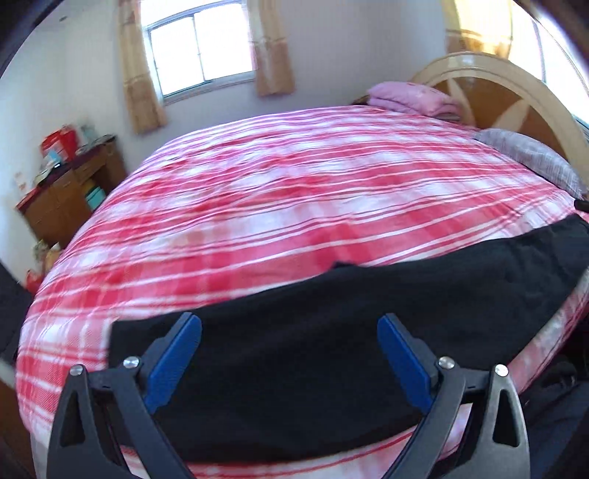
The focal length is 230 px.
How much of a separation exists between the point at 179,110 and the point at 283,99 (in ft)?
3.458

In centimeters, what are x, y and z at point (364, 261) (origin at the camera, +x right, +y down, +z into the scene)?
(8.9, 1.1, 25.0)

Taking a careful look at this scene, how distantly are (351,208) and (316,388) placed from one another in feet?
0.863

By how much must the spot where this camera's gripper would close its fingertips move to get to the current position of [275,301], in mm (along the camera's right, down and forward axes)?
(-11, 12, 76)

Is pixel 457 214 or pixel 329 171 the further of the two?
pixel 329 171

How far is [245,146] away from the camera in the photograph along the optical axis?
0.675m

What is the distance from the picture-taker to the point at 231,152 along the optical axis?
0.637 meters

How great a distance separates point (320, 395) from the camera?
143mm

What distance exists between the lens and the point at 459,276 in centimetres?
19.4

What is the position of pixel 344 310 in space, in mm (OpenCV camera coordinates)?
(50, 52, 191)

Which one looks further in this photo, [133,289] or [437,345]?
[133,289]

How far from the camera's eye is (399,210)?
0.317 meters

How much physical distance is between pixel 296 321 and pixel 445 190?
1.268 ft

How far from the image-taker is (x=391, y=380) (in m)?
0.142

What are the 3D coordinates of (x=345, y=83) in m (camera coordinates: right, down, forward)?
(0.598, -1.751, 1.819)

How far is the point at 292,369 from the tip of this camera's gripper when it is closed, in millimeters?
65

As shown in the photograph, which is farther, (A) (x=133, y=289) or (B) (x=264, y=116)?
(B) (x=264, y=116)

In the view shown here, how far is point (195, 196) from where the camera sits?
43.3cm

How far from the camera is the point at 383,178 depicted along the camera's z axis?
0.402m

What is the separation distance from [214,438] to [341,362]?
11.8 cm

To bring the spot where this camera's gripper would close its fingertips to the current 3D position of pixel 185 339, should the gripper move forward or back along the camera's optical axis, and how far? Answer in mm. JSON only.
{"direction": "back", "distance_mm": 41}

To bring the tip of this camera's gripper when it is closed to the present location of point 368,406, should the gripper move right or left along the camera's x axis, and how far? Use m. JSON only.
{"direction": "right", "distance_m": 0.060}

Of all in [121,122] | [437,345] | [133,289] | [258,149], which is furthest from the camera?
[121,122]

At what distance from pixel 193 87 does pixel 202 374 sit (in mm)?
2421

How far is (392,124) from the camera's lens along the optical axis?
78.6 cm

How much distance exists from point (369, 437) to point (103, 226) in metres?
0.565

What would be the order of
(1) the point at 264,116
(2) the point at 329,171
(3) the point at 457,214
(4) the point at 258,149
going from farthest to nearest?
(1) the point at 264,116 > (4) the point at 258,149 > (2) the point at 329,171 > (3) the point at 457,214
